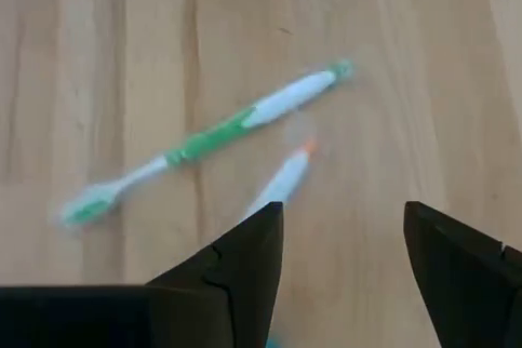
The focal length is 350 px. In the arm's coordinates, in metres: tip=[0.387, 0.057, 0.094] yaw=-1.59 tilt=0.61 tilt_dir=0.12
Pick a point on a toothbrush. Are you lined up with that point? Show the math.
Toothbrush: at (97, 200)
Going straight down, the gripper lands at: (343, 227)
Gap right in the image ≈ -0.144 m
Gap up in the image ≈ 0.015 m
Image right, in the arm's axes = (cos(yaw), sin(yaw)) = (cos(-1.59), sin(-1.59)) = (-0.019, -1.000)
Image up, in the arm's axes = (-sin(yaw), cos(yaw)) = (1.000, -0.019)
Move = gap right * image right + gap up * image up = -0.144 * (-0.019, -1.000) + 0.015 * (1.000, -0.019) = (0.018, 0.144) m
Goal = tip + move = (0.387, 0.057) + (0.018, 0.144) = (0.405, 0.201) m
Distance to move = sqrt(0.018^2 + 0.144^2) = 0.145 m
Lined up (within 0.02 m)? 0.145 >= 0.02, so no
